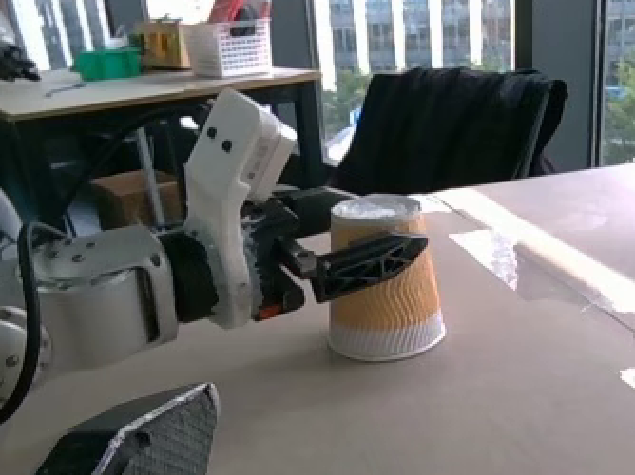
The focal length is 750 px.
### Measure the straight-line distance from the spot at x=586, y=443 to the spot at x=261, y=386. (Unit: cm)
18.6 cm

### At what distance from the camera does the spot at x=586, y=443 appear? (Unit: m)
0.338 m

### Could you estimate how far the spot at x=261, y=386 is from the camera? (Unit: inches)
17.0 in

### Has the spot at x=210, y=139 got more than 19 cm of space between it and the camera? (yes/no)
yes

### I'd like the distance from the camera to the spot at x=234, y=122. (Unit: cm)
37.2 cm

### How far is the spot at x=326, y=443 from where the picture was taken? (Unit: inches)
14.5 in

